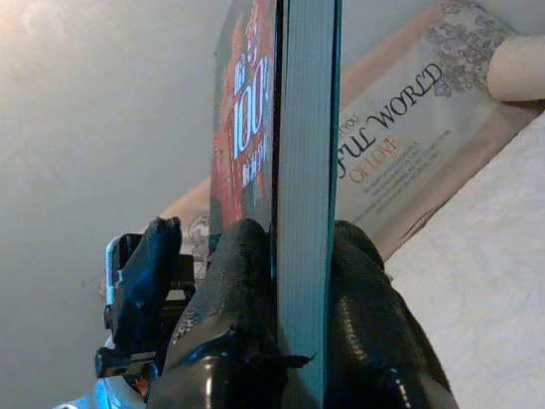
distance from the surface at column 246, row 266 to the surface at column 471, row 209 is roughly 36.1 inches
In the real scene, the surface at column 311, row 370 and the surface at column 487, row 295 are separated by 23.9 inches, point to point.
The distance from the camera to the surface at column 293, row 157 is 2.9 inches.
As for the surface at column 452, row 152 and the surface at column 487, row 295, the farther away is the surface at column 452, row 152.
